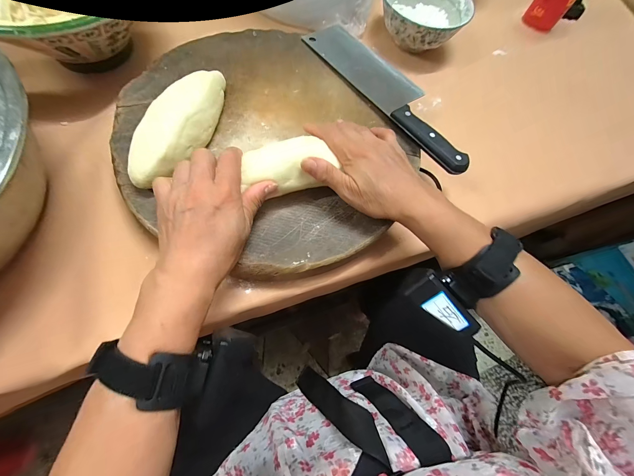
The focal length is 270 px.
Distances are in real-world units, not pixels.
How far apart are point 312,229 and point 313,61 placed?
9.88 inches

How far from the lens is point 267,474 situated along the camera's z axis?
0.256 m

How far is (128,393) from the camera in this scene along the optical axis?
0.174 metres

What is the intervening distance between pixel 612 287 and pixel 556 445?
28.90 inches

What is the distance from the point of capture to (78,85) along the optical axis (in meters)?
0.372

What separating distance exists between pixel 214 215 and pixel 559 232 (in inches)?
41.25

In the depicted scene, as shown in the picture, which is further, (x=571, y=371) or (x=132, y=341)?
(x=571, y=371)

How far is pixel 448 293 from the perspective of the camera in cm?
24.6

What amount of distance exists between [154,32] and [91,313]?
418mm

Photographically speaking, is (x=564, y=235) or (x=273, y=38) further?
(x=564, y=235)

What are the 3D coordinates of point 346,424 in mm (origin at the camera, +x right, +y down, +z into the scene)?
(28, 176, 252)

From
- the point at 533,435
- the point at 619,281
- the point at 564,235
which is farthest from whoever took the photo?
the point at 564,235

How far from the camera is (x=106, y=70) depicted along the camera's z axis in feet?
1.290

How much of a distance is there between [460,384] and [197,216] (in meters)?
0.399

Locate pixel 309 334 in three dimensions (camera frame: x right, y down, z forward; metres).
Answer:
(-0.026, 0.343, 0.944)

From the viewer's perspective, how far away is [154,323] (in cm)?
18.9

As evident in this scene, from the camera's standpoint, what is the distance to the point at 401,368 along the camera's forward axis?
0.364m

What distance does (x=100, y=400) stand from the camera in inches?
6.87

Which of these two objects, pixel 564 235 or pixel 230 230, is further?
pixel 564 235

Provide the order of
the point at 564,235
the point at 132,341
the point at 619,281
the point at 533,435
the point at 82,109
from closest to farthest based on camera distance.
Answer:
the point at 132,341 < the point at 533,435 < the point at 82,109 < the point at 619,281 < the point at 564,235

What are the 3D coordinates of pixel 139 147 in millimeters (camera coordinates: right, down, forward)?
(-173, -88, 260)

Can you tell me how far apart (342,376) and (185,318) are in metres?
0.252

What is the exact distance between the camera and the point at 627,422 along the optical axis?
0.552 feet
